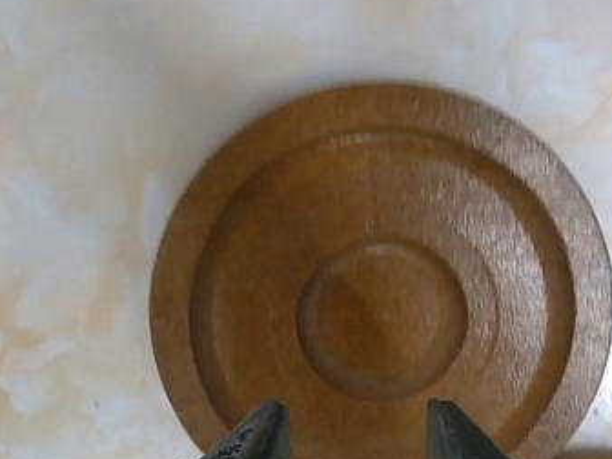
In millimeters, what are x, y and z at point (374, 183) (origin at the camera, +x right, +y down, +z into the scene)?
(16, -11, 169)

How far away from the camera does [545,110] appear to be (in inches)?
6.72

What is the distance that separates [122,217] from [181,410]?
0.049 metres

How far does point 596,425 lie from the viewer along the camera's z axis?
0.177 m

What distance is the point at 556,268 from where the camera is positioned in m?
0.168

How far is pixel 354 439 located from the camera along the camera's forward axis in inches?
6.77

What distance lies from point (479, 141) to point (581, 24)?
0.037 m

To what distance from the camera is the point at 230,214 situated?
17.0cm

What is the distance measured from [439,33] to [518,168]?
0.119 feet

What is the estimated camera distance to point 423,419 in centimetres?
17.1

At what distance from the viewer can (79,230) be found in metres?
0.179

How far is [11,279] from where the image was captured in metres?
0.181

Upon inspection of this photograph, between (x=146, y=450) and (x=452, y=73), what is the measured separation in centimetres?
12.2

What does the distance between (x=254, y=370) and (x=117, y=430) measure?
0.042 meters

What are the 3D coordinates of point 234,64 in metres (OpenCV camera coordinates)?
(-0.016, -0.038, 0.174)

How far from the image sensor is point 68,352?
183mm

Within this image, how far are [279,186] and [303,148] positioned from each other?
10 millimetres

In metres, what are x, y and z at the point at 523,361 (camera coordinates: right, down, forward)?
(0.054, 0.032, 0.170)
